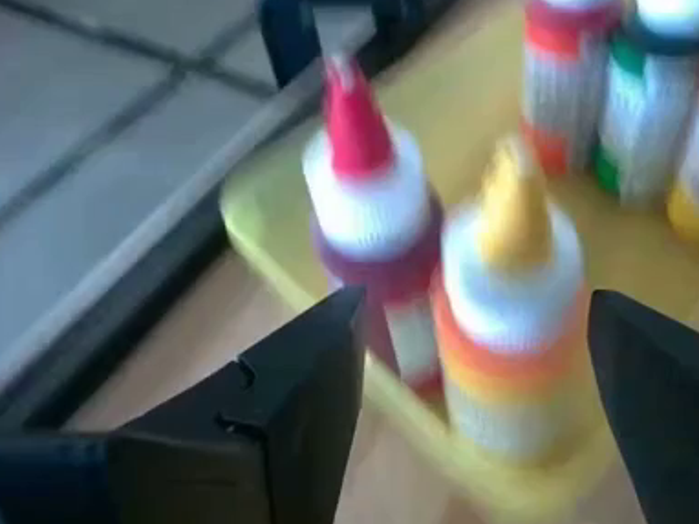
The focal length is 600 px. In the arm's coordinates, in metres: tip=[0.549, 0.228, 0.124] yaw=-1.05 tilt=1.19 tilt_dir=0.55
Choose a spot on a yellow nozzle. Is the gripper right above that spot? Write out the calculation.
Yellow nozzle: at (513, 200)
Where the gripper would land: (490, 361)
Offset right in the picture: about 0.006 m
Offset up in the picture: about 0.010 m
Picture right, in the arm's axes = (cos(yaw), sin(yaw)) = (cos(-1.05), sin(-1.05)) = (0.498, -0.867)
Picture up, in the arm's axes = (-sin(yaw), cos(yaw)) = (0.867, 0.498)
Move = offset right * picture right + offset up * picture up = 0.006 * (0.498, -0.867) + 0.010 * (0.867, 0.498) = (0.012, 0.000) m
Goal = tip + move = (0.549, 0.228) + (0.012, 0.000) = (0.561, 0.228) m
Length of the move = sqrt(0.012^2 + 0.000^2) = 0.012 m
Lined up (within 0.02 m)? 0.012 < 0.02, so yes
